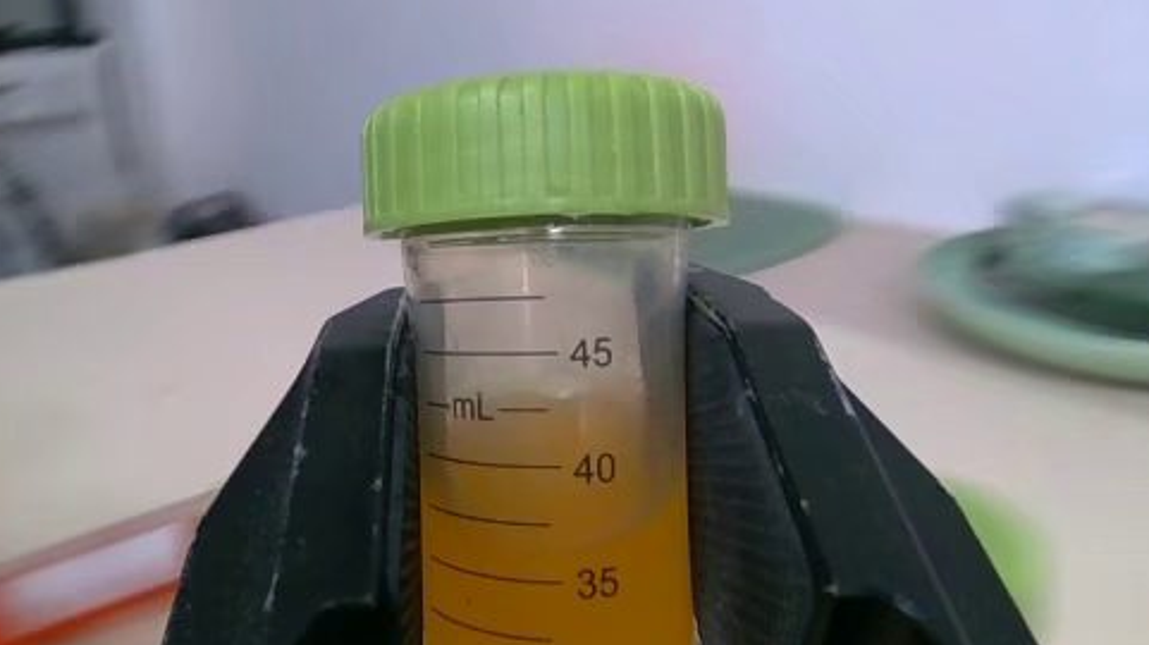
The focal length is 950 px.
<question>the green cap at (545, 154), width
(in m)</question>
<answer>0.013 meters</answer>
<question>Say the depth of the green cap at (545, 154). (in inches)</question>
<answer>3.1 inches</answer>
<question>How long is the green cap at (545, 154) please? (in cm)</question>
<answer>3.4 centimeters</answer>
